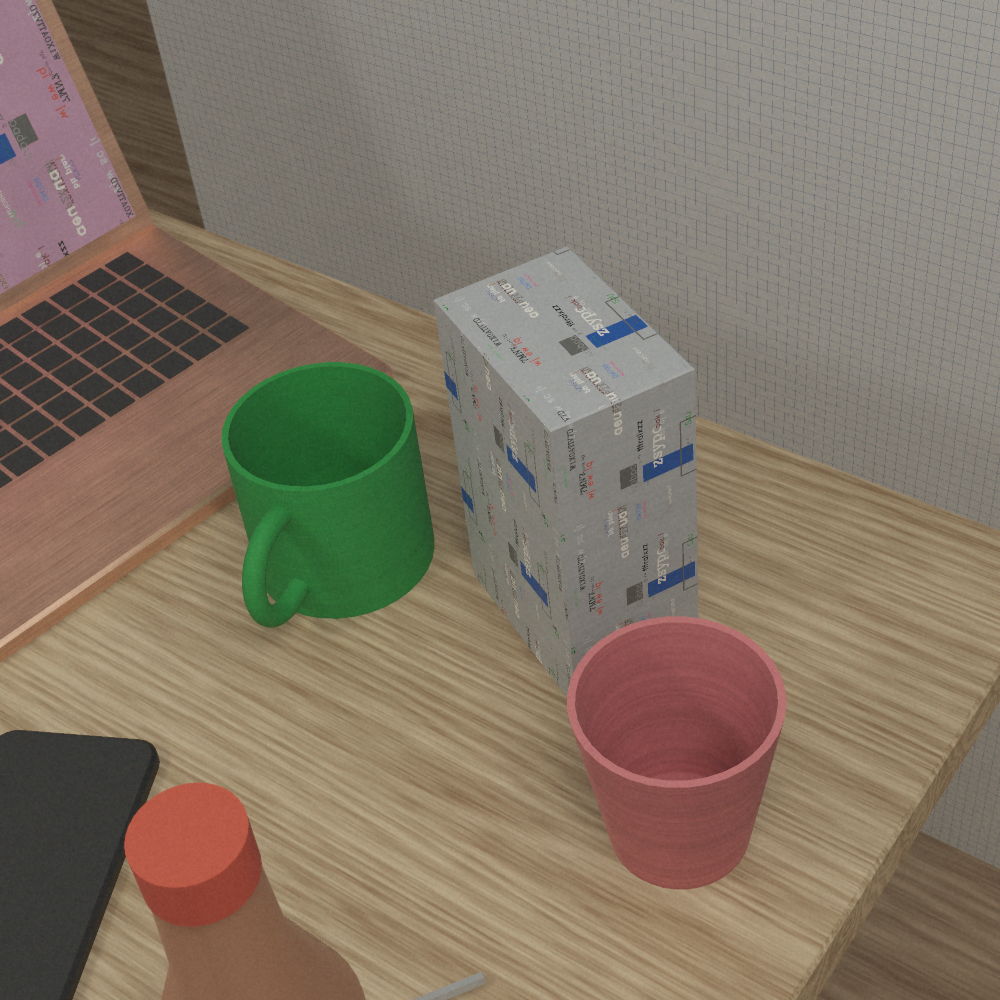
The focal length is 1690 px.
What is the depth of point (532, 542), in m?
0.67
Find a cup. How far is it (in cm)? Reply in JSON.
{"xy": [677, 731], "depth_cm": 66.8}
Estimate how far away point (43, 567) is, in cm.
78.7
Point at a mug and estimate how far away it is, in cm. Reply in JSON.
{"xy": [334, 525], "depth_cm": 72.3}
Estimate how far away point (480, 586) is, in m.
0.77
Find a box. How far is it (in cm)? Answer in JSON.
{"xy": [571, 455], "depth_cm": 61.5}
